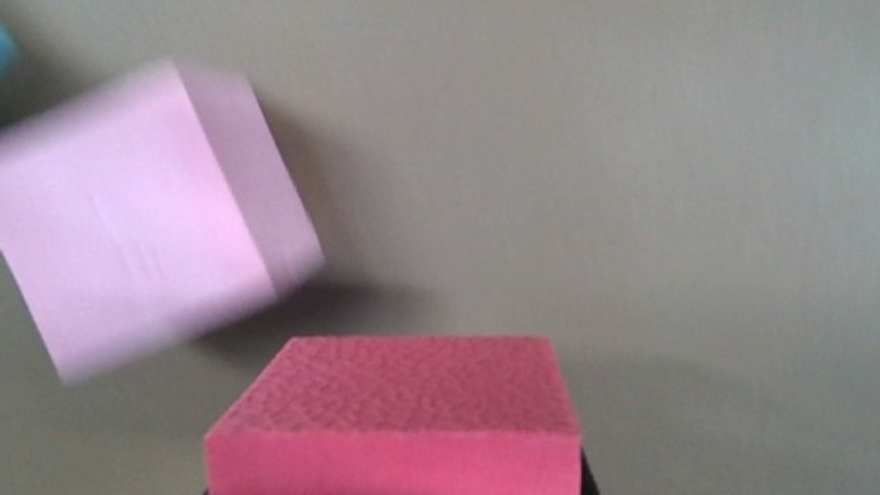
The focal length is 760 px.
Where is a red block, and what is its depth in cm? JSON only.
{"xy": [397, 480], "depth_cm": 11.5}
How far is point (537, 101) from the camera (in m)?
0.24
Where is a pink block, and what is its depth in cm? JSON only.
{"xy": [142, 215], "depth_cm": 19.1}
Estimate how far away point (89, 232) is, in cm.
19.1
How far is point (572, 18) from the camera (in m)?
0.24
